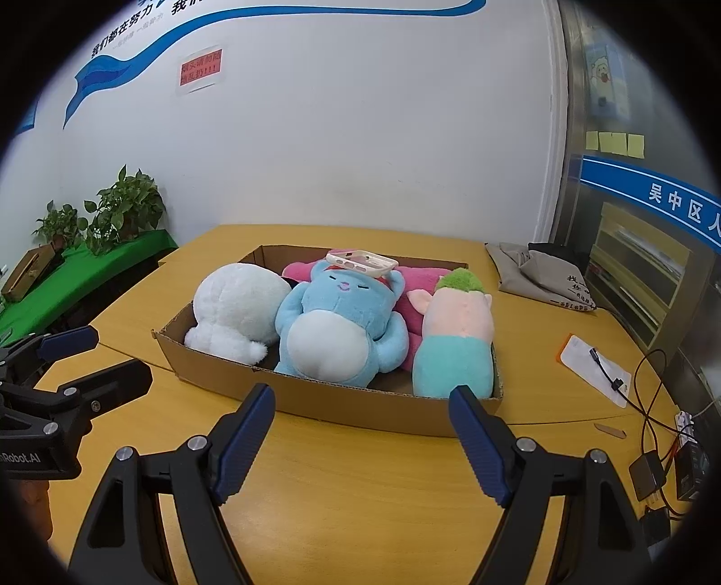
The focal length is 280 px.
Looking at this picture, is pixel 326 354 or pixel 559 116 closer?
pixel 326 354

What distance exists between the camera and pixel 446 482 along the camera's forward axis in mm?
260

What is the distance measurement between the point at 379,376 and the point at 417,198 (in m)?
0.757

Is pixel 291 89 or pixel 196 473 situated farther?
pixel 291 89

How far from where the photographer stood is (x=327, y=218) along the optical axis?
1.019 m

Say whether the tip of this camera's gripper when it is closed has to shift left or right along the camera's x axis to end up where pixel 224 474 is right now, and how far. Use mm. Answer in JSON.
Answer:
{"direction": "left", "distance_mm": 42}

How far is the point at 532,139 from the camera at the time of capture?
73.1 cm

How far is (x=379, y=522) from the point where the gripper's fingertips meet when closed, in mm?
201

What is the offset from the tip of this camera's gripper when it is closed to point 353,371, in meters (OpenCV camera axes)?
(-0.010, 0.033, 0.191)

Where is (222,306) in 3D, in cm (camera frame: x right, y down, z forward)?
(-18.9, -0.8, 34.8)

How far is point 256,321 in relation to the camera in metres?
0.366

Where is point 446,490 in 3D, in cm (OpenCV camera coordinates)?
(9.4, 19.7, 25.2)

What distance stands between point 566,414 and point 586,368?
14.2cm

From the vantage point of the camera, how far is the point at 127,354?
0.394 m

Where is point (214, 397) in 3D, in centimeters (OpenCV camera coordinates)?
(-20.9, 12.1, 34.5)

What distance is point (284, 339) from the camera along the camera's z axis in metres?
0.347

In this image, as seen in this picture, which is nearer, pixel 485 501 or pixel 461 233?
pixel 485 501

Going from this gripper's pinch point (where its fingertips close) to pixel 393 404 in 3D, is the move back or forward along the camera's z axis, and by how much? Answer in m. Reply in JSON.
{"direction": "forward", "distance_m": 0.149}

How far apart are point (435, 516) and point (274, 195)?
1097 mm

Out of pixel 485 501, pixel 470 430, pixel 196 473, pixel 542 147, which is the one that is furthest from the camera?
pixel 542 147

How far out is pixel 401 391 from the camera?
37.0 centimetres

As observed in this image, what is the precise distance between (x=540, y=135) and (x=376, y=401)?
1079 millimetres

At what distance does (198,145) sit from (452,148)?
102.1 centimetres

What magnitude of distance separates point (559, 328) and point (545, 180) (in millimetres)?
659

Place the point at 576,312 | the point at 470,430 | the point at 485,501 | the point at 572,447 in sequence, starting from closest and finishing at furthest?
the point at 470,430 → the point at 485,501 → the point at 572,447 → the point at 576,312

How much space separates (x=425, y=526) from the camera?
218 millimetres

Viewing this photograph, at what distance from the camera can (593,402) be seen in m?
0.335
